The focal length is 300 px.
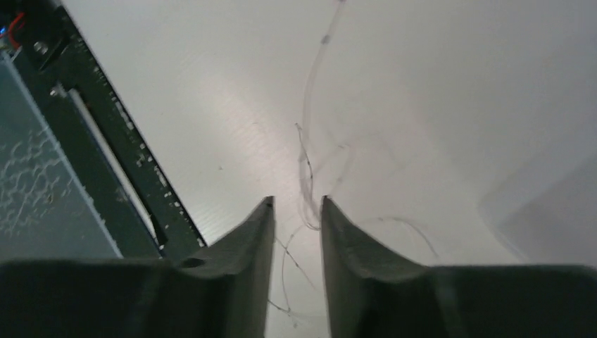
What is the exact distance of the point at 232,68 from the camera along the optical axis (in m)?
0.307

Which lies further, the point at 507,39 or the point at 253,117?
the point at 253,117

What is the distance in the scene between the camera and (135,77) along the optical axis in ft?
1.144

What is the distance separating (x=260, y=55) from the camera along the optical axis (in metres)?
0.295

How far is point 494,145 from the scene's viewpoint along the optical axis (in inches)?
9.46

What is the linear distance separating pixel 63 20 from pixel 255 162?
1.010ft

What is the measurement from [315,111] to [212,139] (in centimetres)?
11.8

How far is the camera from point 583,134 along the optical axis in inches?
8.69

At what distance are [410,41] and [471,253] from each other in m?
0.186

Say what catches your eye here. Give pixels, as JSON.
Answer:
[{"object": "cables", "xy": [308, 120]}]

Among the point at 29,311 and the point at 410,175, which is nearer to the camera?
the point at 29,311

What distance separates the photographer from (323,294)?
1.004 feet

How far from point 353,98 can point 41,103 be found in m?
0.413

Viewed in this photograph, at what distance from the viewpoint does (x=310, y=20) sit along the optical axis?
0.903 ft

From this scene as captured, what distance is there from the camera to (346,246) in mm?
87

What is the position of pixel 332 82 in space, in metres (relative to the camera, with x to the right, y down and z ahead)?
(0.029, -0.079, 0.275)

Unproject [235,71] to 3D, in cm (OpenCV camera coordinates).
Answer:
(-6.6, -9.9, 30.6)

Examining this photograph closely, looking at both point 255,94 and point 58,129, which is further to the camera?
point 58,129
